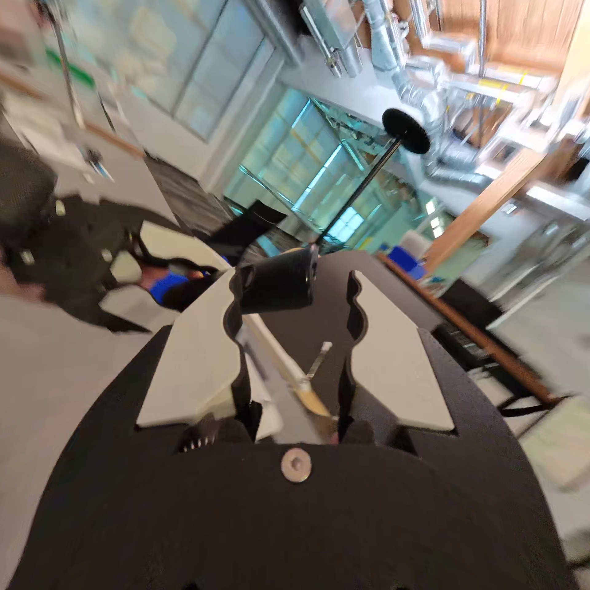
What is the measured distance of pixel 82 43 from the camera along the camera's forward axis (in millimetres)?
3262

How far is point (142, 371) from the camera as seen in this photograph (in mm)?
73

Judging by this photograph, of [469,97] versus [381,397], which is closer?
[381,397]

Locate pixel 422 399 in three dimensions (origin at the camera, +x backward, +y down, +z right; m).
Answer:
(-0.067, 0.028, 0.034)

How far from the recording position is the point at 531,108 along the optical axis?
2.070 metres

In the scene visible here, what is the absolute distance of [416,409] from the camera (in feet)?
0.211

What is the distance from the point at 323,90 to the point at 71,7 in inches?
129.63

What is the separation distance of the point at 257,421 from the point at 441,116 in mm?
3476

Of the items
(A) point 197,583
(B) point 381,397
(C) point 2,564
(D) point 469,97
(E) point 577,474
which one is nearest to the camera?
(A) point 197,583

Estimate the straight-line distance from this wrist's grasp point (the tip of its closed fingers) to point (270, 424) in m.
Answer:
0.485

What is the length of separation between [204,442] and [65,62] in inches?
65.45

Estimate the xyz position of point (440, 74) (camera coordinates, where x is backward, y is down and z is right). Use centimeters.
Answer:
(-243.6, -216.7, 143.2)

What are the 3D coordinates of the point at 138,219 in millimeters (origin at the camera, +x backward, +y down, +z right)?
(-202, -61, -128)

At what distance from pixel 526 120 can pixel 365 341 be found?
10.204 ft

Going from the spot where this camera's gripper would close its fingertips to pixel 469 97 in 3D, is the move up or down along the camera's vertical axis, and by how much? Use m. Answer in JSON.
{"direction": "up", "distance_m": 2.158}

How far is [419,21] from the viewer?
2328mm

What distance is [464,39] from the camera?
7.415 feet

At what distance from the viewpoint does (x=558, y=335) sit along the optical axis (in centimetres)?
323.4

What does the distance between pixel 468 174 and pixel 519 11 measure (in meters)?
1.364

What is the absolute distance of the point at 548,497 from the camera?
10.065 ft

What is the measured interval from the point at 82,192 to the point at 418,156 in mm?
3866

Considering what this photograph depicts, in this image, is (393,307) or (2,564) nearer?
(393,307)

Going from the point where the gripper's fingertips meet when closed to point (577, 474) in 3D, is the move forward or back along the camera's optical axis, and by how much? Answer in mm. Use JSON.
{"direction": "forward", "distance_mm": 814}

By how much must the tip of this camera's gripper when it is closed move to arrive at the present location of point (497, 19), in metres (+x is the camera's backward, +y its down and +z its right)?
(-2.164, -2.561, 1.897)

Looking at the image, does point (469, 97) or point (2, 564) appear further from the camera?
point (469, 97)

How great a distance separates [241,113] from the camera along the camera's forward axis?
15.396ft

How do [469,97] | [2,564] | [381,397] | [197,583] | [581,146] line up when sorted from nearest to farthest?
1. [197,583]
2. [381,397]
3. [2,564]
4. [581,146]
5. [469,97]
